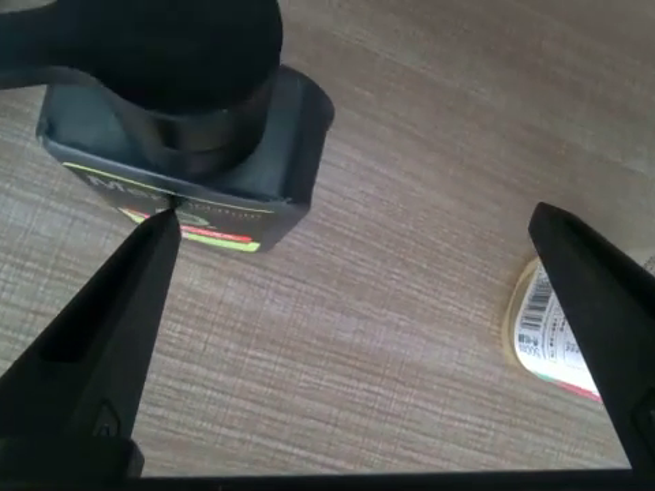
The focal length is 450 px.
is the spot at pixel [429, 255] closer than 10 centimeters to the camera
No.
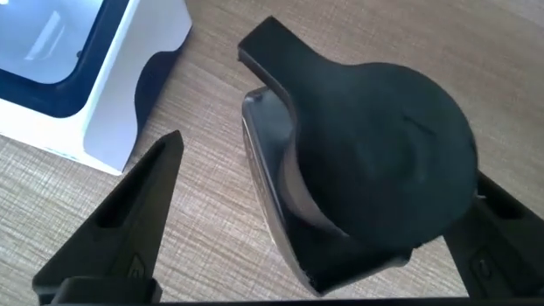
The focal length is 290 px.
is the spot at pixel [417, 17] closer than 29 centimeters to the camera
Yes.
